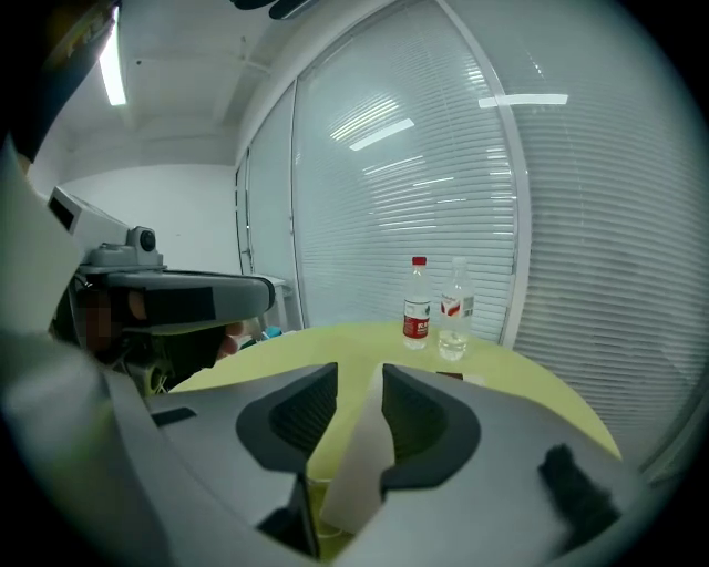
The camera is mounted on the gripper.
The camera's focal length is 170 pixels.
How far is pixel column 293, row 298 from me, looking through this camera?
Around 46.9 in.
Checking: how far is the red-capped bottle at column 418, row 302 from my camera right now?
14.4 in, roughly.
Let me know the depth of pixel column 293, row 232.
Maybe 40.2 in.
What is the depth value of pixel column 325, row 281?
That's 36.1 in.
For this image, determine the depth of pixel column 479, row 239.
That's 15.6 in.
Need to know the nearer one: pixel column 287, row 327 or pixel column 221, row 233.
Looks like pixel column 287, row 327.
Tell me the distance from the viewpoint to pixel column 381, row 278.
The depth is 25.8 in.
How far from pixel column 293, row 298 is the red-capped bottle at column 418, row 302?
Estimated: 40.4 in.
